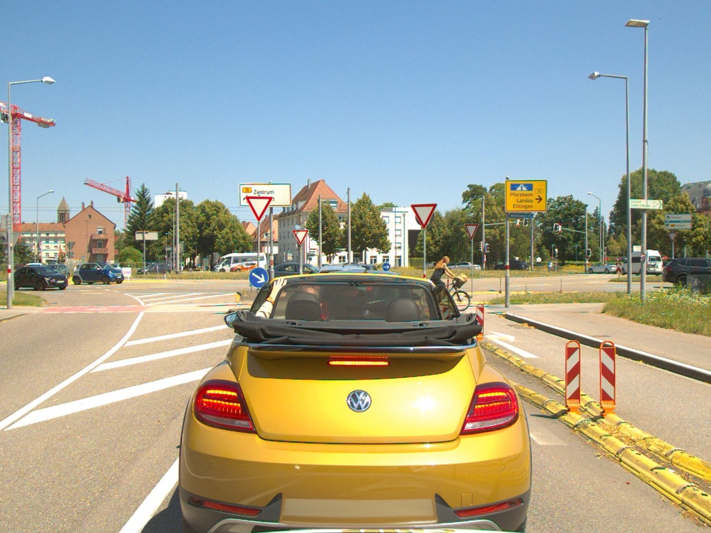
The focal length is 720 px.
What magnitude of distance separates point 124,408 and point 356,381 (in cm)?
492

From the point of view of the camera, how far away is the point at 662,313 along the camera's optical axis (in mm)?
16935

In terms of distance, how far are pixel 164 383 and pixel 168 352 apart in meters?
3.42

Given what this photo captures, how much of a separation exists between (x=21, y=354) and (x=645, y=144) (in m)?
17.2

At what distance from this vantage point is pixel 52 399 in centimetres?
839

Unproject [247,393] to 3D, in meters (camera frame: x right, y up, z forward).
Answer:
(-0.52, -0.59, 3.51)

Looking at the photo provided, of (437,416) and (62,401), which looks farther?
(62,401)

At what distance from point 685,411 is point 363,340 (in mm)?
5520

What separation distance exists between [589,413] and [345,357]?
493 centimetres

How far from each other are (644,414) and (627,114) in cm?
2821

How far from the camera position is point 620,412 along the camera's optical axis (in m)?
7.31

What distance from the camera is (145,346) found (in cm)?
1387

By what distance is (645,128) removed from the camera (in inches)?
818

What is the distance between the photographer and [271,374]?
3.43 m

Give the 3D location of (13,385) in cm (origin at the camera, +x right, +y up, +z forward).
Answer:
(-449, -148, 944)

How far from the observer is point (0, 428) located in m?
6.87

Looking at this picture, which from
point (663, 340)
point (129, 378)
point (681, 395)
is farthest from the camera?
point (663, 340)

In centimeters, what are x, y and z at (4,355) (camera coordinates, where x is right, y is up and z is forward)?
(-643, -155, 1320)

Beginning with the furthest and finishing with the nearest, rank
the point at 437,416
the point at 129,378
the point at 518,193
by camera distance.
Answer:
the point at 518,193
the point at 129,378
the point at 437,416

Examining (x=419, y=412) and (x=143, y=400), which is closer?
(x=419, y=412)

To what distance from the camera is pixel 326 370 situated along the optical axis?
343 cm

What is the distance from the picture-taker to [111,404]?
7.98 m
